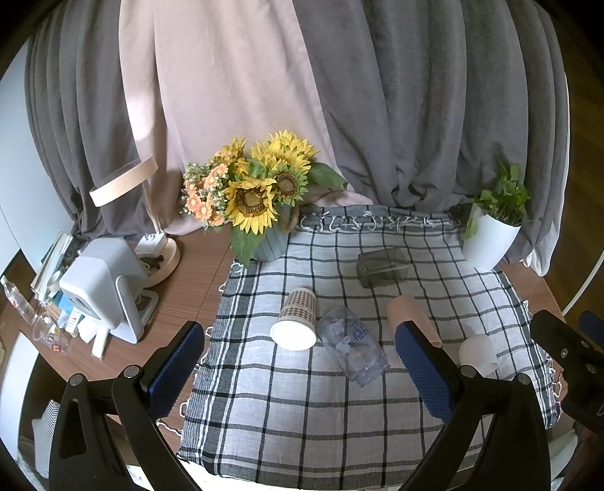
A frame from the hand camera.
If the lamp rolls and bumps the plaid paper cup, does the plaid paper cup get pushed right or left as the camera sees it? right
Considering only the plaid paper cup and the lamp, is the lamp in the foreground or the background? the background
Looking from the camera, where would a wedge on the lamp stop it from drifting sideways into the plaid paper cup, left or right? right
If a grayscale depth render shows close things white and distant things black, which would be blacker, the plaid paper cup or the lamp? the lamp
